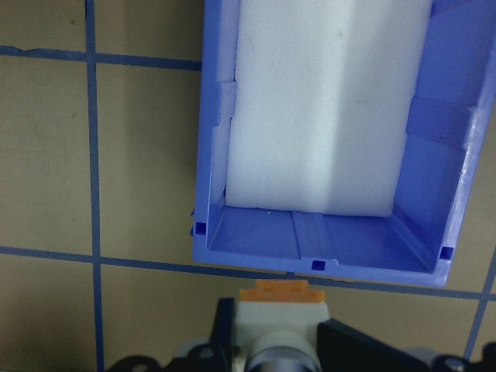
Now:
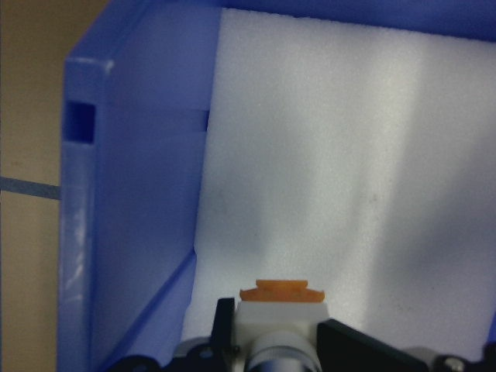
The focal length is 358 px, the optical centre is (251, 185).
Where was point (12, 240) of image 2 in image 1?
[105, 97]
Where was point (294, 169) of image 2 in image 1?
[292, 22]
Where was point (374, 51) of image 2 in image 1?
out of view
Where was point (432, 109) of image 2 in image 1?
out of view
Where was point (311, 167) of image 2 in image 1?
[302, 21]
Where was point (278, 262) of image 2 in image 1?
[285, 84]
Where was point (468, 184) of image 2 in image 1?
[392, 23]
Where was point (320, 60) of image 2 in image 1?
out of view
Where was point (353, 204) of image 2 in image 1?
[327, 42]
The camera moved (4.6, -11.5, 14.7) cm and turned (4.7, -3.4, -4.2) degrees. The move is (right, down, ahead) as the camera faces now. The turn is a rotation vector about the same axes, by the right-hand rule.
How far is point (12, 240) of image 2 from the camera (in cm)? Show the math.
In image 1: (105, 97)
Lens distortion: small
With the camera's turn undone = (105, 97) rotated by (-4.7, 3.4, 4.2) degrees = (137, 120)
Shift in x = 137 - 12 = 125 px
Pixels from centre = 137 - 251 = -114 px
Depth = (focal length * move right - pixels from centre * move ahead) / shift = (358 * 4.6 - (-114) * 14.7) / 125 = (1646.8 - (-1675.8)) / 125 = 3322.6 / 125 = 26.6 cm
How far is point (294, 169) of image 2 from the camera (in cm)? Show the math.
In image 1: (292, 22)
Lens distortion: small
With the camera's turn undone = (292, 22) rotated by (-4.7, 3.4, 4.2) degrees = (323, 59)
Shift in y = 59 - 169 = -110 px
Pixels from centre = 59 - 185 = -126 px
Depth = (focal length * move down - pixels from centre * move ahead) / shift = (358 * (-11.5) - (-126) * 14.7) / (-110) = (-4117 - (-1852.2)) / (-110) = -2264.8 / (-110) = 20.6 cm
